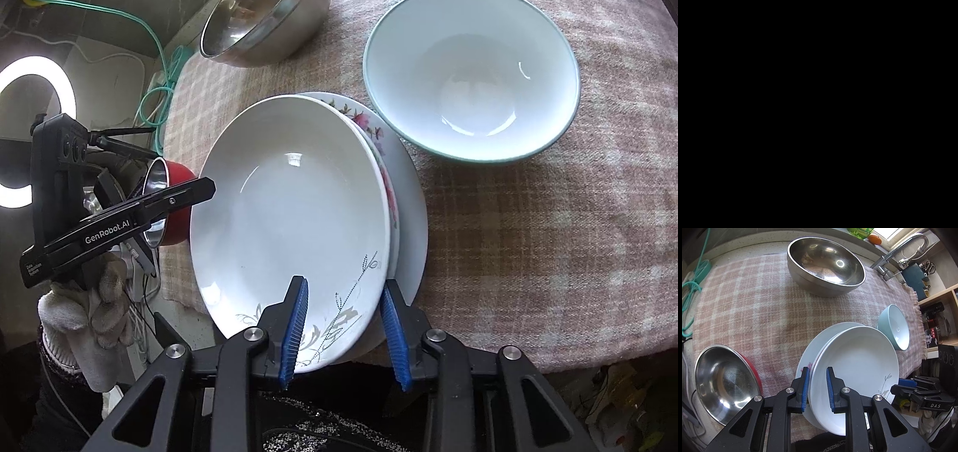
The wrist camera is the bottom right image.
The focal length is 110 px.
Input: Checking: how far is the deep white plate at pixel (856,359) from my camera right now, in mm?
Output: It's about 163 mm away.
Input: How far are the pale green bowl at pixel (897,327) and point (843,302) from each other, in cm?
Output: Roughly 16.4 cm.
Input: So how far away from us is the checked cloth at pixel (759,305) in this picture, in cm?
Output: Around 15.4 cm.
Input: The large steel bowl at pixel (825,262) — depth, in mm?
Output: 171 mm or so.
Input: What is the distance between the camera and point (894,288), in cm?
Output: It's 32.8 cm away.
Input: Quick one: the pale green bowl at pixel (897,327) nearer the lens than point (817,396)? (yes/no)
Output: No
